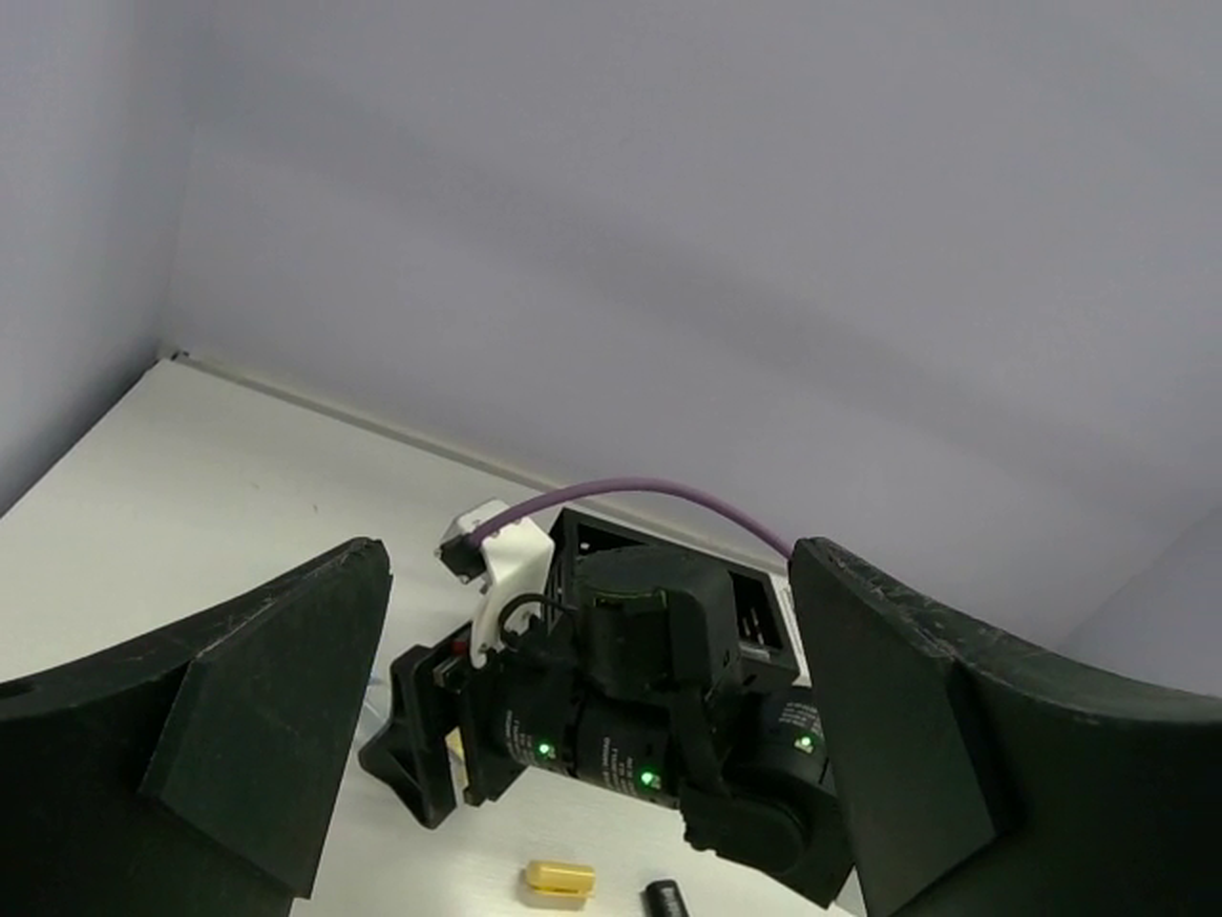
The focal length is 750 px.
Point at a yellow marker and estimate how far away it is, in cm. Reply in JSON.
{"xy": [558, 879], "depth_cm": 45.5}
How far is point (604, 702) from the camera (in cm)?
34.5
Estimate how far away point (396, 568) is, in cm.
62.0
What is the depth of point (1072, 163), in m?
0.678
